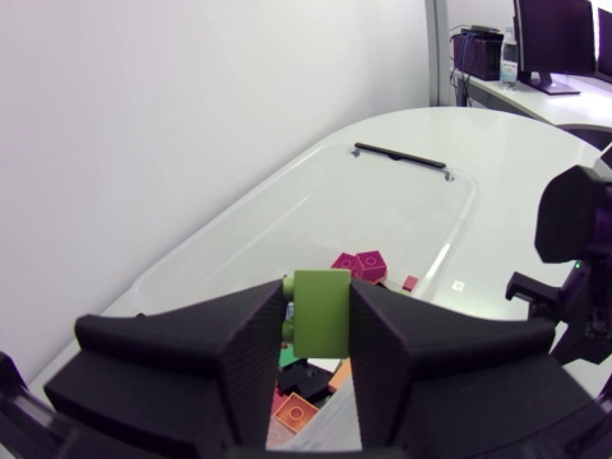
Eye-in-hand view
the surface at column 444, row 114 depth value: 30.3 in
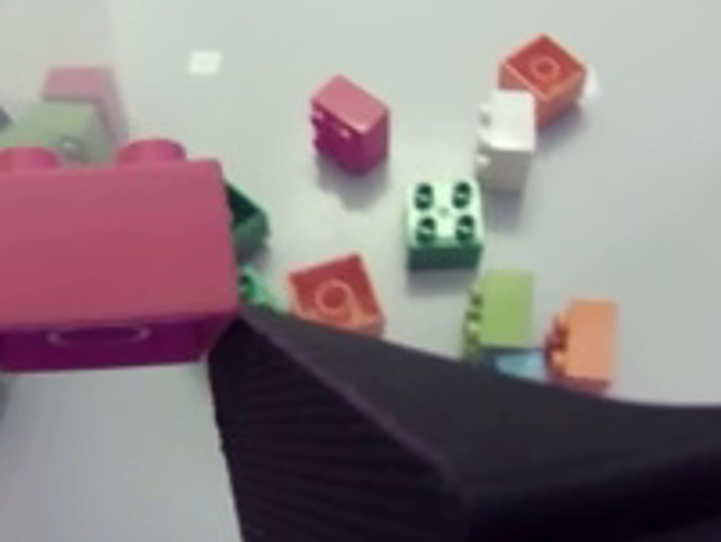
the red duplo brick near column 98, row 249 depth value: 3.8 in
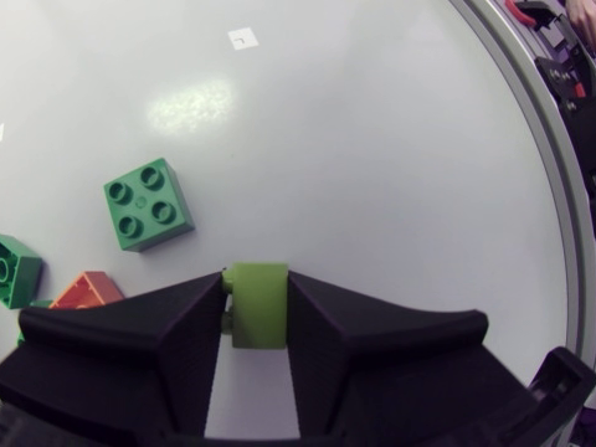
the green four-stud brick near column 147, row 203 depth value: 4.1 in
